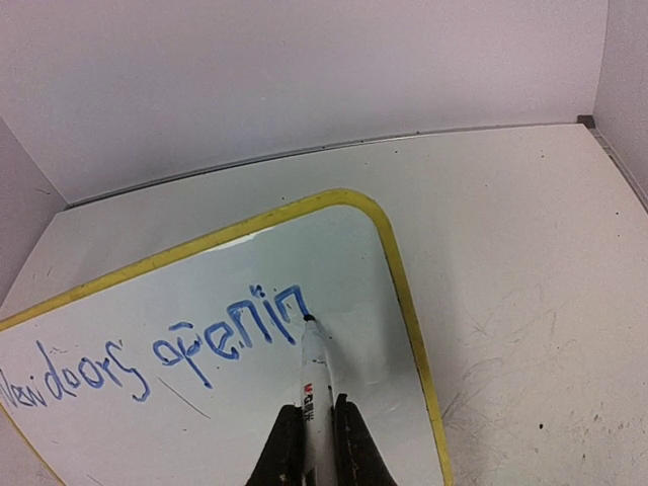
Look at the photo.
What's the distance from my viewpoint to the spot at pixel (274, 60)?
45.9 cm
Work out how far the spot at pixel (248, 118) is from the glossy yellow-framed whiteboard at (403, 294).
48.8 cm
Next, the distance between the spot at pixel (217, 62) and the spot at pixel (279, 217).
45.2 cm
